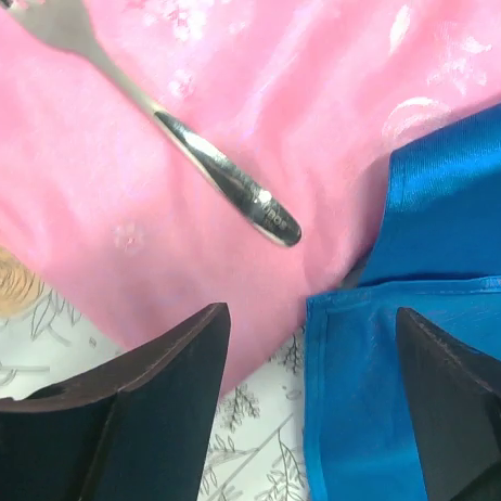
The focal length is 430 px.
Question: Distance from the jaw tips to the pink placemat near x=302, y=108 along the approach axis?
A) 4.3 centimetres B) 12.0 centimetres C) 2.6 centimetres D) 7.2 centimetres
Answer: D

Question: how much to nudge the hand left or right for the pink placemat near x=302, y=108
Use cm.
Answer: 0.4 centimetres left

